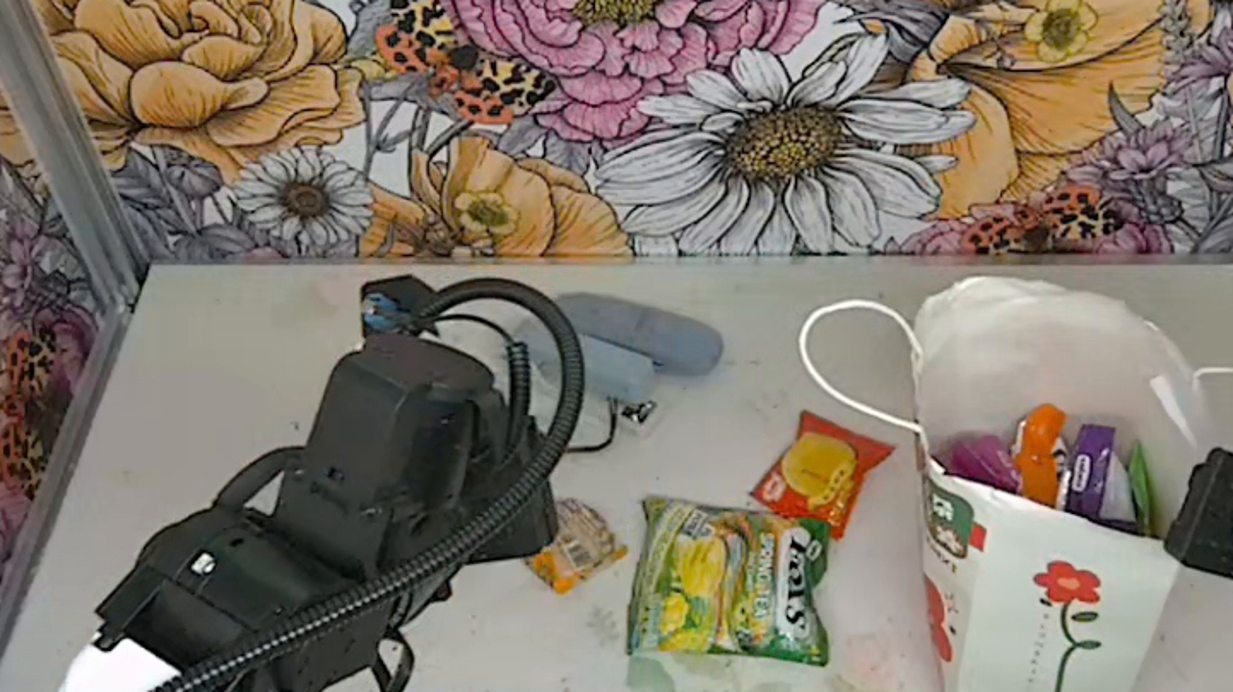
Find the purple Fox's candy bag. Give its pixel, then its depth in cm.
(1086, 463), 85.7 cm
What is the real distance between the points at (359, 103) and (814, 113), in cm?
39.5
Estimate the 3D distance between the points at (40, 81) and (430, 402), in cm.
73.7
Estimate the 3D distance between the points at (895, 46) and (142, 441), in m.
0.715
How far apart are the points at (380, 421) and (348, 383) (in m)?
0.023
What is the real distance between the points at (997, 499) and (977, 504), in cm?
1.5
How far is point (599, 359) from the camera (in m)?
1.098
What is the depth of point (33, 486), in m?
1.109
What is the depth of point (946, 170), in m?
1.190
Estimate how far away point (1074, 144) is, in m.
1.174
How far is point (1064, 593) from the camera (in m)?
0.790
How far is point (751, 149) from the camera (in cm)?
117.4
